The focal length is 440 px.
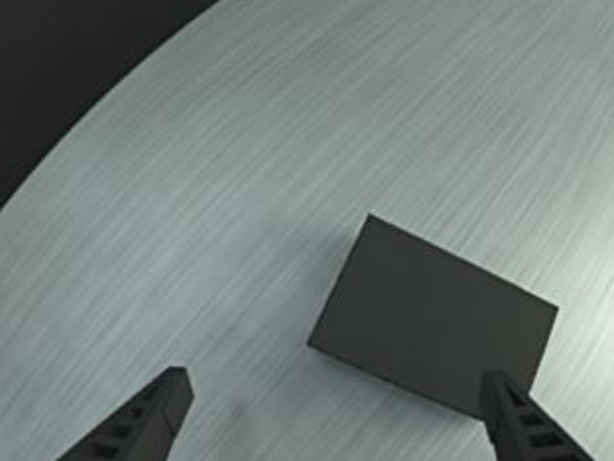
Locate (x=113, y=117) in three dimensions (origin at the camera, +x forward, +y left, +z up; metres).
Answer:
(0.191, 0.093, 0.054)

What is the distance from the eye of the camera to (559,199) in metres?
0.179

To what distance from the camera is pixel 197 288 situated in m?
0.169

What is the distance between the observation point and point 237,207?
178 millimetres

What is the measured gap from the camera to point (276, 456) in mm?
151

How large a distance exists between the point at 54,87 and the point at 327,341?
570mm

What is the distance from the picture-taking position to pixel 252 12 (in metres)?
0.207

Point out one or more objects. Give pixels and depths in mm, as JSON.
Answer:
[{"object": "box", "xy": [429, 320], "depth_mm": 136}]

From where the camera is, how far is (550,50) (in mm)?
203

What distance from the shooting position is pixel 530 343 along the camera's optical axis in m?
0.133

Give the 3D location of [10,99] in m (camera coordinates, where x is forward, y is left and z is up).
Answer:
(0.461, 0.385, 0.171)

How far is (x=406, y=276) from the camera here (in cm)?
14.0
